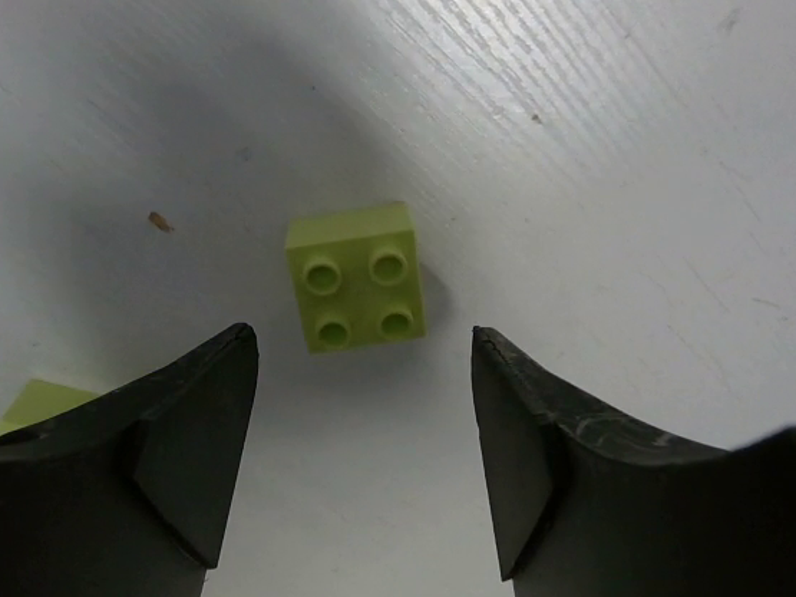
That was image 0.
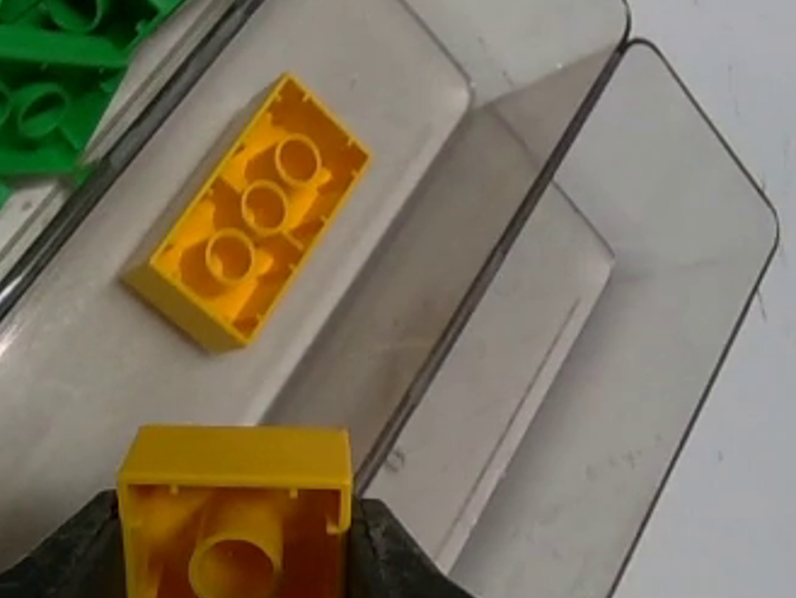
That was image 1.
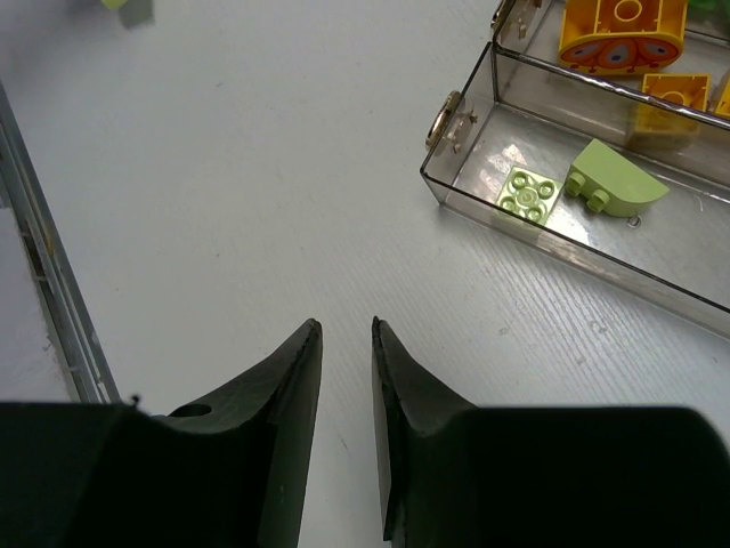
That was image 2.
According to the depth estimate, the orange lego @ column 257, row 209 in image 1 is 236mm from the camera.
